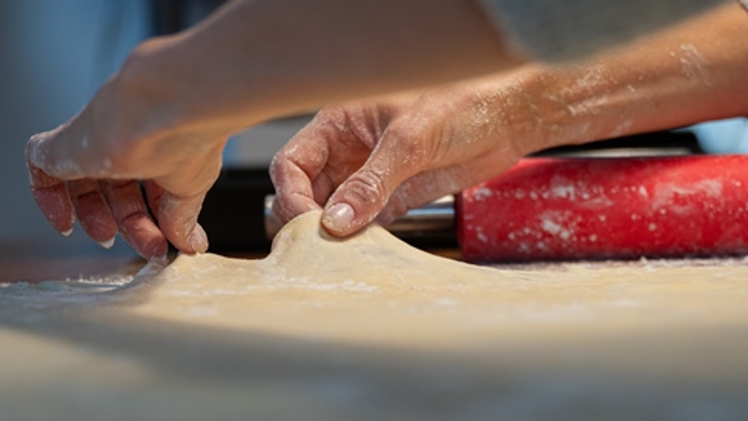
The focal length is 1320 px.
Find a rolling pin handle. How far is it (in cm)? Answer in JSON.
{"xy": [401, 228], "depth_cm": 82.4}
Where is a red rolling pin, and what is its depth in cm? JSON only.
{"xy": [653, 208], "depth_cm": 77.8}
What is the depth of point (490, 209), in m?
0.788
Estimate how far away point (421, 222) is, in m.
0.820
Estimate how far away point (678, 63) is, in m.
0.817
